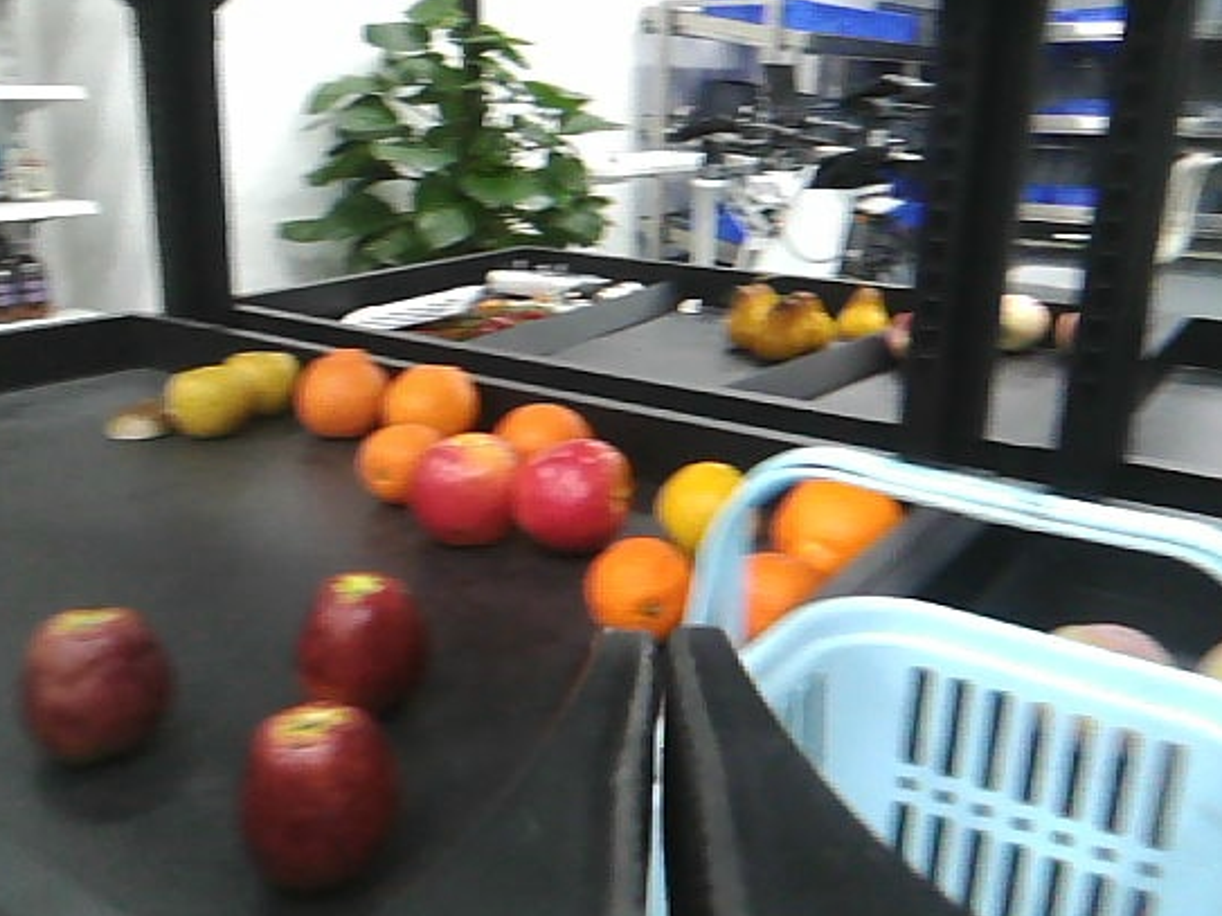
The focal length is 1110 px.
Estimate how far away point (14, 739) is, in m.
0.630
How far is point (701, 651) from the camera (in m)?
0.112
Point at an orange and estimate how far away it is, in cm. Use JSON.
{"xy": [638, 579], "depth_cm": 72.2}
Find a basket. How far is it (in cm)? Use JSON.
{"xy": [1121, 811], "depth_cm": 43.6}
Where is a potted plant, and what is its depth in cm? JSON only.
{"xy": [451, 158], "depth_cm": 283.5}
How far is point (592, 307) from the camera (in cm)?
169.1
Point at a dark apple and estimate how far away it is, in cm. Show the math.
Location: (322, 773)
Edge pixels: (320, 703), (320, 887)
Size in the image = 887 - 703 = 184 px
Physical size ~ 7.9 cm
Depth = focal length * physical size / size in the image = 1110 * 7.9 / 184 = 47.7 cm
